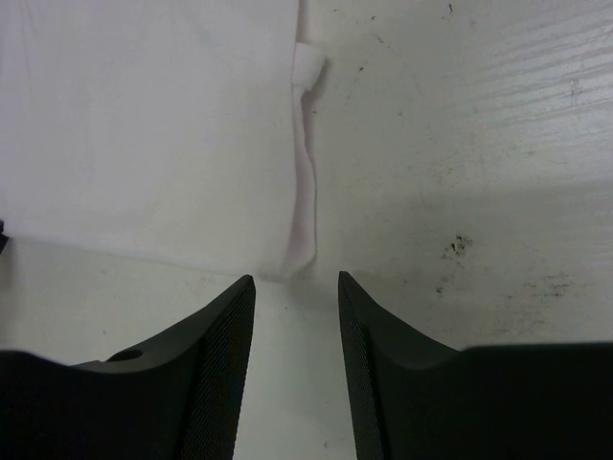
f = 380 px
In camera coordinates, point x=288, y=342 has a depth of 18.1 centimetres.
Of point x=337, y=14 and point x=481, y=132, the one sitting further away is point x=337, y=14.
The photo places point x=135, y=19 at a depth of 21.0 centimetres.
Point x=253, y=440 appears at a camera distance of 20.6 centimetres.
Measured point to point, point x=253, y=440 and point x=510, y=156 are 18.9 centimetres apart.
